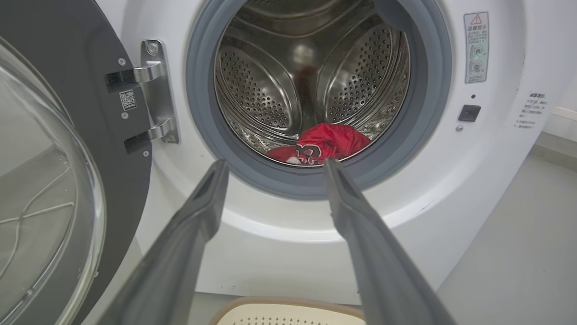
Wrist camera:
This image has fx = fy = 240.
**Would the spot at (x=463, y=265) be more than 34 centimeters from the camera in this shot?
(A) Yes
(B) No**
(A) Yes

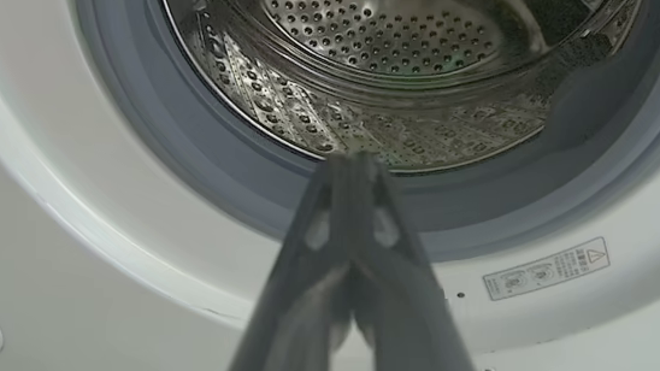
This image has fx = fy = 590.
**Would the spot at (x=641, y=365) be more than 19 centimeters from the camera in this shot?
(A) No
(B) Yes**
(B) Yes

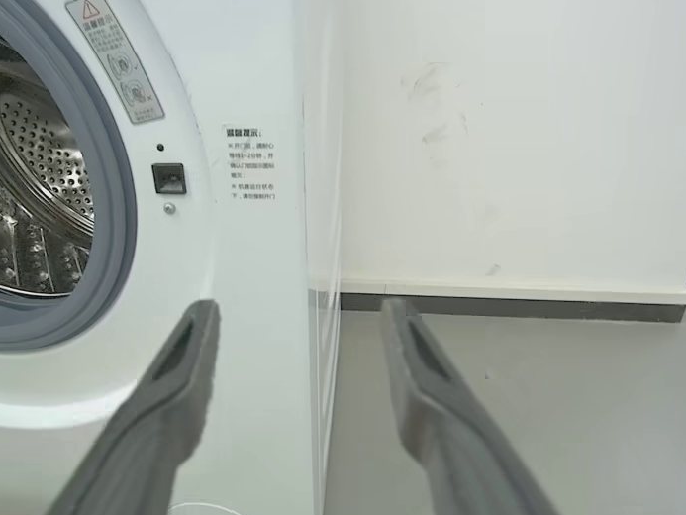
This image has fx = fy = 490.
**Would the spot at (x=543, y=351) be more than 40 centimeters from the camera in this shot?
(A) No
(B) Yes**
(B) Yes

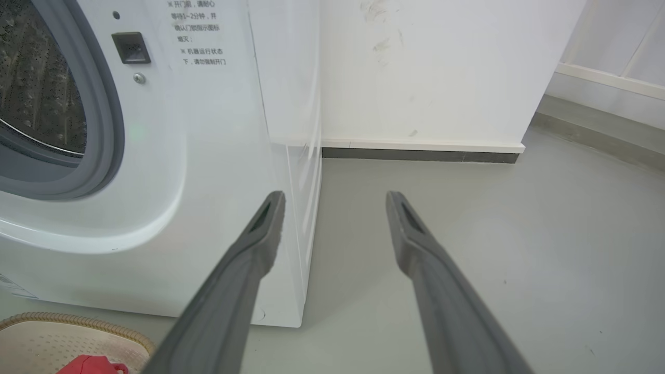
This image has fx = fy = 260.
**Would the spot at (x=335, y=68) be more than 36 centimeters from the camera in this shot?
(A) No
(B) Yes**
(B) Yes

